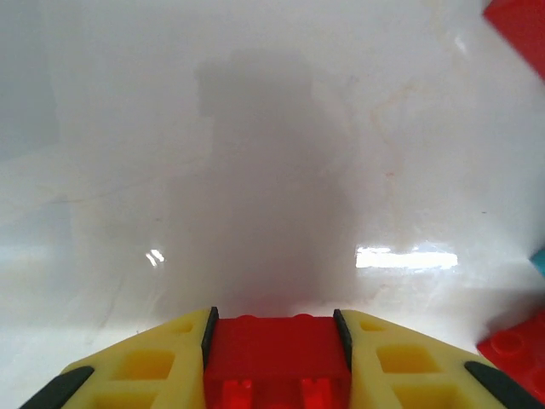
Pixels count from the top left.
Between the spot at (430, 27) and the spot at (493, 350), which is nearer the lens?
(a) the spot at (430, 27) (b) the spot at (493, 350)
(a) the spot at (430, 27)
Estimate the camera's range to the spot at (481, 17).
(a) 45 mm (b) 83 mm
(b) 83 mm
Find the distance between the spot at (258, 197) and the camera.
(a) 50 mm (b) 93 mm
(b) 93 mm
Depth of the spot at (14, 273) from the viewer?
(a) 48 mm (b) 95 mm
(b) 95 mm
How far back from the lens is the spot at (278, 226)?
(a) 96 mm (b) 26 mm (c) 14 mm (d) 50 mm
(a) 96 mm
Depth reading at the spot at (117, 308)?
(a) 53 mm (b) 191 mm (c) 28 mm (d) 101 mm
(d) 101 mm
